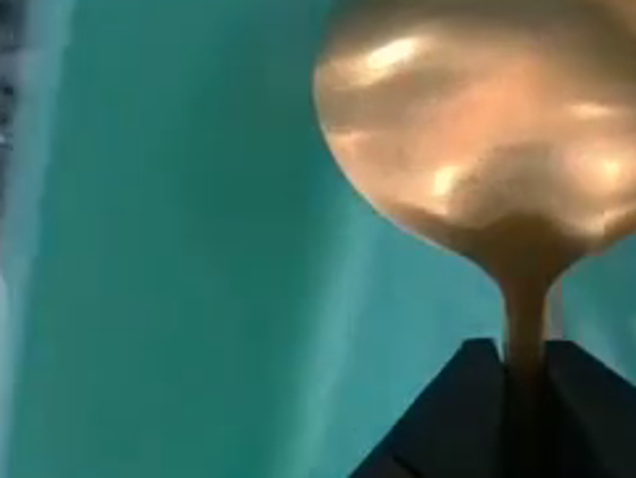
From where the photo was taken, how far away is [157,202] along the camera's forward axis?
0.16 m

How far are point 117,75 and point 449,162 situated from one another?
0.223 feet

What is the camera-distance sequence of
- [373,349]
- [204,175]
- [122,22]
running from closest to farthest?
[122,22], [204,175], [373,349]

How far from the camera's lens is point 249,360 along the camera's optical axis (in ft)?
0.64

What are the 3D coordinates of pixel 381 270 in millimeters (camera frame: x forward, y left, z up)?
(196, -15, -7)

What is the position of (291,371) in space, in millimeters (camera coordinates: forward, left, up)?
(203, 5, -31)

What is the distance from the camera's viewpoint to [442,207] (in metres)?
0.09

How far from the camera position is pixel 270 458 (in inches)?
8.31

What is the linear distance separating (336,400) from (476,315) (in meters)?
0.04

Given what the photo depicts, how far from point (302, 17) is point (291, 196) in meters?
0.04

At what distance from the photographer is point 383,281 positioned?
0.20 meters

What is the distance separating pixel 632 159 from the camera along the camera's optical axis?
0.294ft

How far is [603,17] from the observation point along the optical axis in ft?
0.30

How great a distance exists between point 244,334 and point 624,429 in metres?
0.12

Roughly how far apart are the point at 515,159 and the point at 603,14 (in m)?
0.02

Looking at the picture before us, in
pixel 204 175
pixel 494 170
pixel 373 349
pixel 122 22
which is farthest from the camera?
pixel 373 349

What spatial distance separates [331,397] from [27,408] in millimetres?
73

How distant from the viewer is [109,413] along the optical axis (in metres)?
0.17

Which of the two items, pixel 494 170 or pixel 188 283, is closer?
pixel 494 170

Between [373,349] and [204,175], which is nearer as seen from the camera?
[204,175]

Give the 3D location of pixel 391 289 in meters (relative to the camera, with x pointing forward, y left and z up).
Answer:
(0.195, -0.017, -0.011)

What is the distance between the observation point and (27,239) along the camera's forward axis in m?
0.14

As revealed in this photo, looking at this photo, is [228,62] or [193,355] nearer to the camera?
[228,62]
